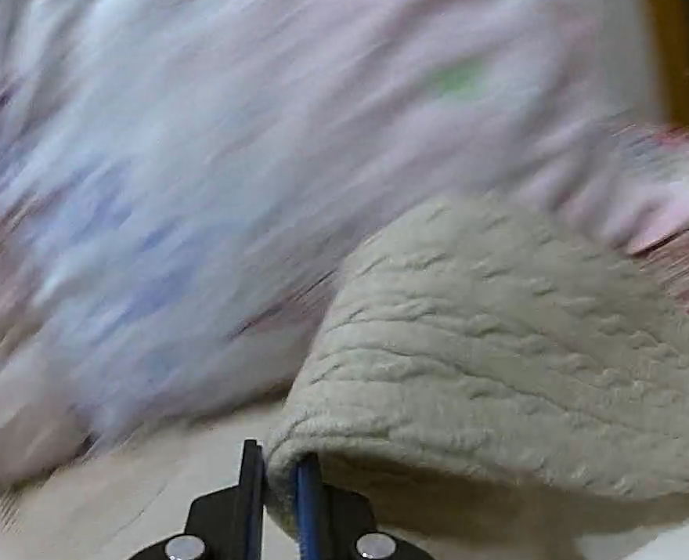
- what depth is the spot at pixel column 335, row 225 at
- 0.235 meters.
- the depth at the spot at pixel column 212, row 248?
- 0.244 meters.
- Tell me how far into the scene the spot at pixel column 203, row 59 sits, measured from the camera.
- 0.227 meters.
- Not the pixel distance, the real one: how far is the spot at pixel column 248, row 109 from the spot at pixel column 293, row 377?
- 0.156 meters.
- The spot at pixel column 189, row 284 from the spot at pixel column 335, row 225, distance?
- 0.086 meters.
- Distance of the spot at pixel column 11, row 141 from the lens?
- 0.254 meters.
